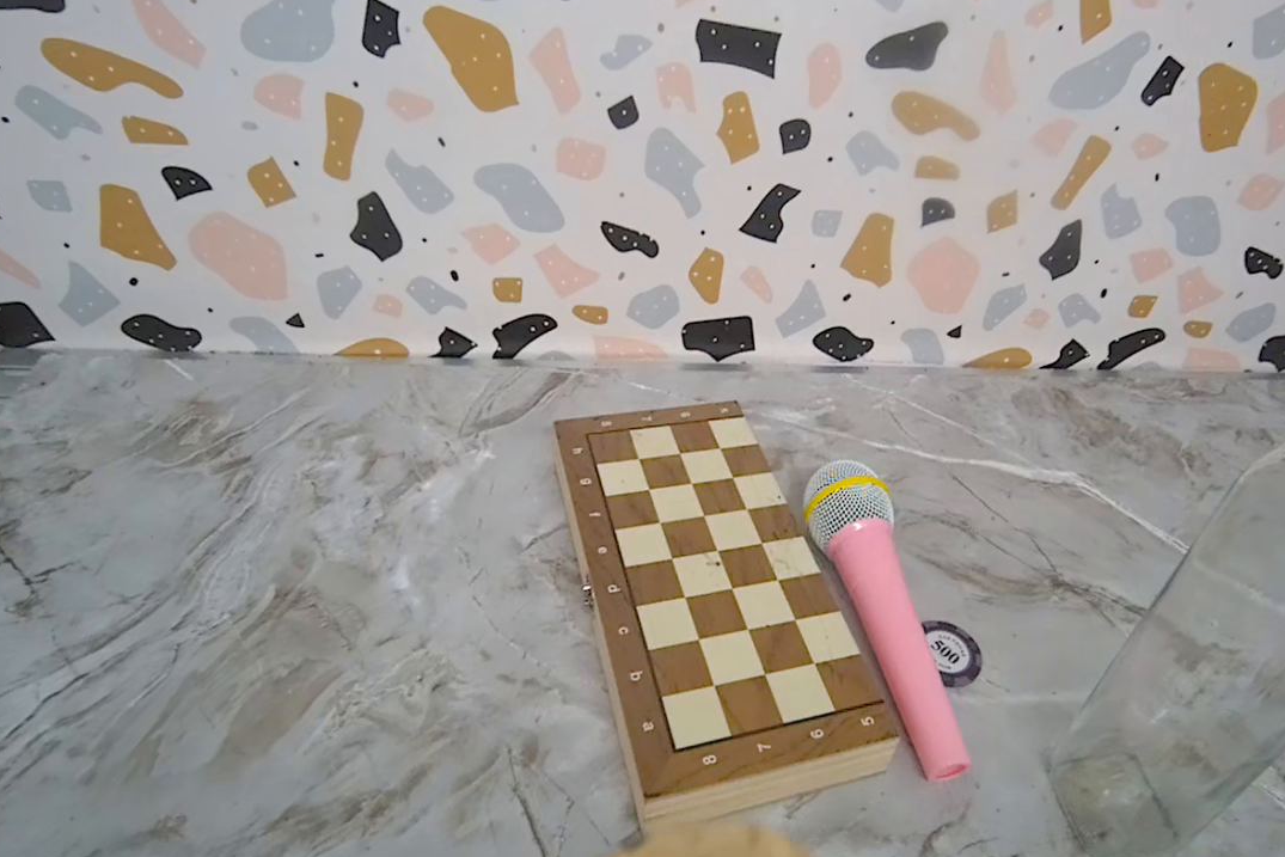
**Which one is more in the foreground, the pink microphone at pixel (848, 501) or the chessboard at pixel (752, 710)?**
The chessboard is closer to the camera.

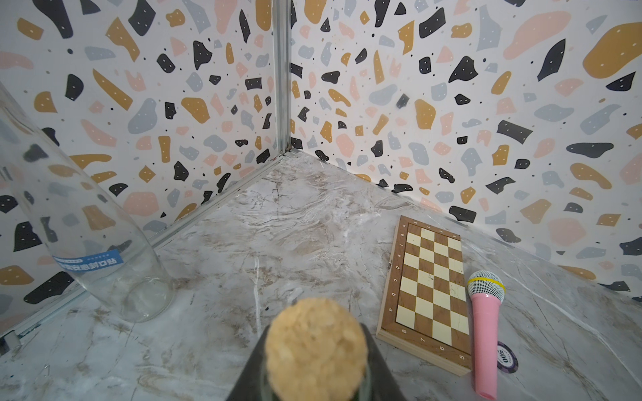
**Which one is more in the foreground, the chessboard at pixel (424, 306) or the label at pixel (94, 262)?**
The label is closer to the camera.

